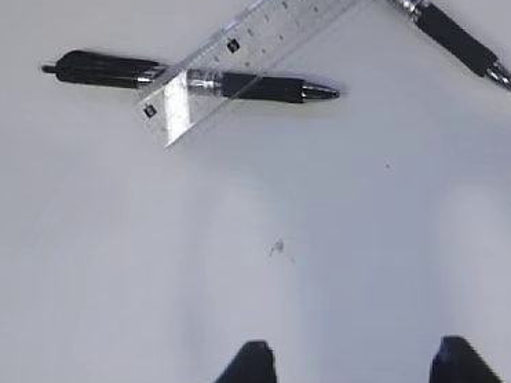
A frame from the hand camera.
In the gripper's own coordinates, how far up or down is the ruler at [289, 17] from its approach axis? The up/down offset of the ruler at [289, 17] from the tool axis, in gripper coordinates, is 0.030 metres up.
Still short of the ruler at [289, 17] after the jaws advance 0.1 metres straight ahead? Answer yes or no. Yes
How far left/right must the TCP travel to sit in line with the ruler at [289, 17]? Roughly 0.022 metres to the left for the ruler at [289, 17].
